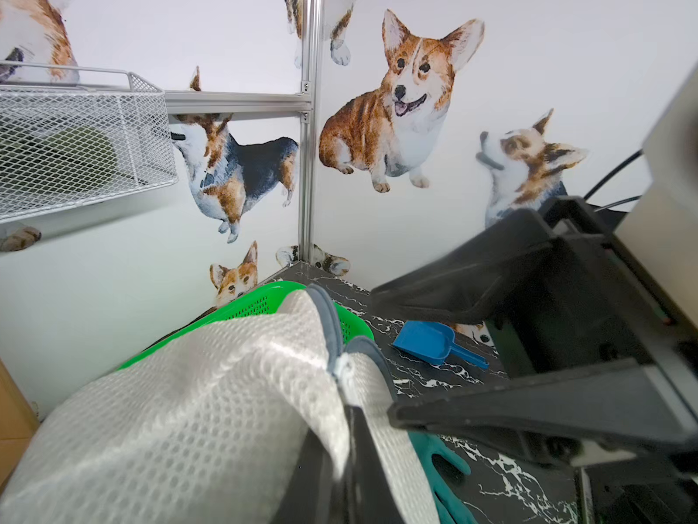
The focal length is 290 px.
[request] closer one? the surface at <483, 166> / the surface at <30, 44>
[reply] the surface at <30, 44>
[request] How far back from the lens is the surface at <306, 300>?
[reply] 4.8 inches
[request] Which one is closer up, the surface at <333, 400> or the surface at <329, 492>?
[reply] the surface at <329, 492>
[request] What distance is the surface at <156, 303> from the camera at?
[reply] 22.3 inches
